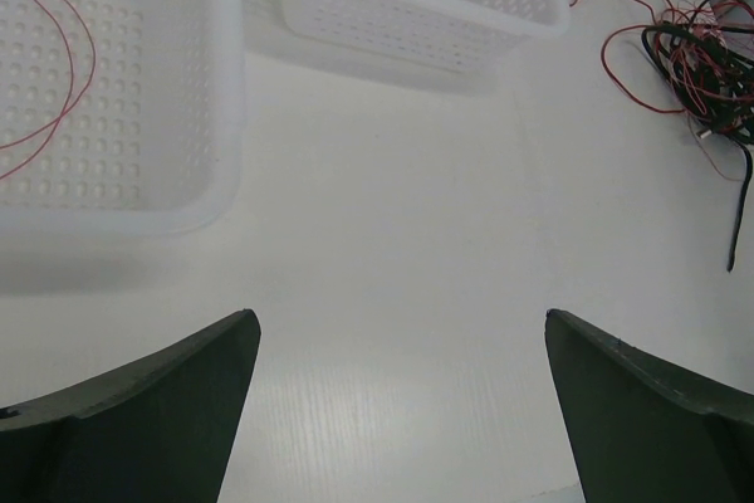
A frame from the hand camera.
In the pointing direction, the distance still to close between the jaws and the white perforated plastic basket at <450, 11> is 28.7 cm.
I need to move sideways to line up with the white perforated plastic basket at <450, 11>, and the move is 3.4 cm to the right.
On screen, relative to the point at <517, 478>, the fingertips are higher.
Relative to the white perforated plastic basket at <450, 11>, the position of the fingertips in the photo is lower.
